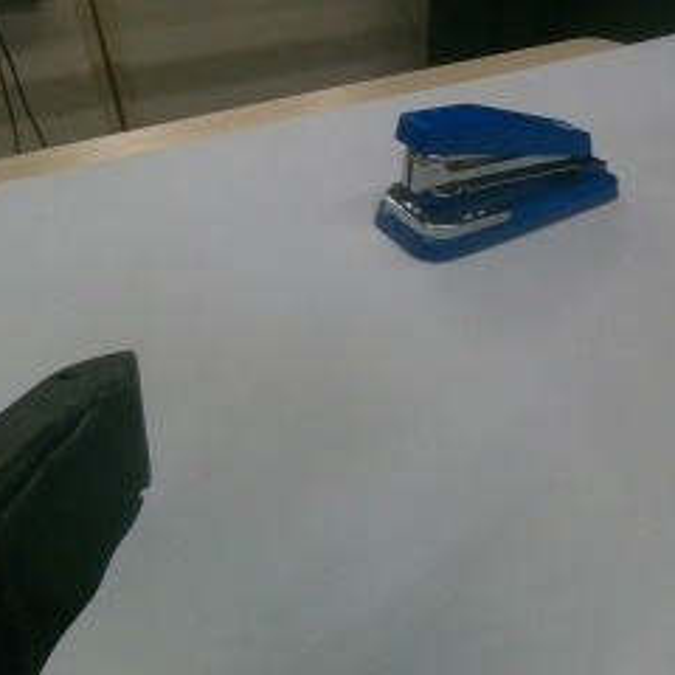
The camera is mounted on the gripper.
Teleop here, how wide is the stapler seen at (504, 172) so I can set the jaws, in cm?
Close to 6.7 cm.

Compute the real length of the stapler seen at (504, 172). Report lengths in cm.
Roughly 11.2 cm at its longest.

